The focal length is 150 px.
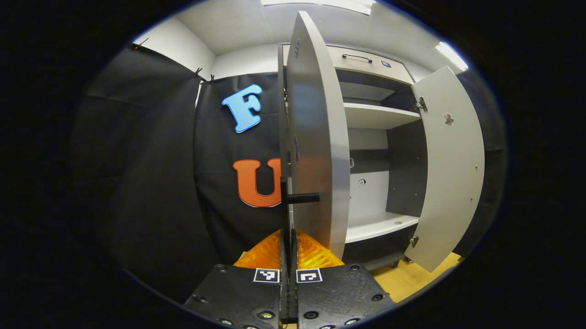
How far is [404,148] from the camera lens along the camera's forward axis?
424 millimetres

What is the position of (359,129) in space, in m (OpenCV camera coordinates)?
(0.284, -0.175, 0.546)

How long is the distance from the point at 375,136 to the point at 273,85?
2.128 feet

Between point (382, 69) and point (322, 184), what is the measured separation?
0.47 meters

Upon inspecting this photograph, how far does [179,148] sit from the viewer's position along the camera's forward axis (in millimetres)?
622

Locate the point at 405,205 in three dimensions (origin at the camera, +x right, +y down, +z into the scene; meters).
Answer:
(0.437, 0.170, 0.412)

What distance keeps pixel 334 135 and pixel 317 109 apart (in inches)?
1.56

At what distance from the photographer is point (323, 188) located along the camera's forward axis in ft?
0.41

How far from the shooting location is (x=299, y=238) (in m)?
0.12

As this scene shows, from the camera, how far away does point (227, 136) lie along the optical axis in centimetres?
74.4

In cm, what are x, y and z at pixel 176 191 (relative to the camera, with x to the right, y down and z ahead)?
(-59.9, 14.8, 59.0)

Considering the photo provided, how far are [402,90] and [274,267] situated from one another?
2.081ft

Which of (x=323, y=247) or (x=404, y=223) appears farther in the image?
(x=404, y=223)

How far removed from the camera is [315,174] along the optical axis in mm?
147

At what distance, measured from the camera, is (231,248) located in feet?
2.42

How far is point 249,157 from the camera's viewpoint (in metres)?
0.75

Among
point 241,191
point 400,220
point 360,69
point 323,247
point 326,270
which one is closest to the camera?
point 326,270

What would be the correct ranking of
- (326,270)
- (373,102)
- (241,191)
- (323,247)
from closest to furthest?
(326,270), (323,247), (373,102), (241,191)

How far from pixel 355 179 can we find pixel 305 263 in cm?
53.6

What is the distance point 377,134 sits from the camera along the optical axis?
54.2 centimetres

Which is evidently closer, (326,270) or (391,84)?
(326,270)

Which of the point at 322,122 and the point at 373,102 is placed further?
the point at 373,102

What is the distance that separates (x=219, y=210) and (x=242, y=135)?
19.59 inches
